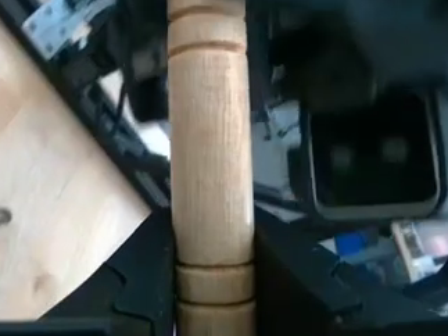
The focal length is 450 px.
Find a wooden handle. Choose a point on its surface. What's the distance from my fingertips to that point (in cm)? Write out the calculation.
Where the fingertips would meet: pixel (202, 222), depth ≈ 11.0 cm
Wooden handle: pixel (210, 164), depth ≈ 8.7 cm
Ahead = object depth - fingertip depth = 8.7 - 11.0 = -2.3 cm
Right of the fingertips ≈ 0.0 cm
Down from the fingertips ≈ -1.5 cm
Straight-line distance = √(ahead² + right² + down²) = √((-2.3)² + 0.0² + (-1.5)²) = 2.7 cm
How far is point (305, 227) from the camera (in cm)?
63.1
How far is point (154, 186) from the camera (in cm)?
64.0
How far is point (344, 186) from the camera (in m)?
0.170
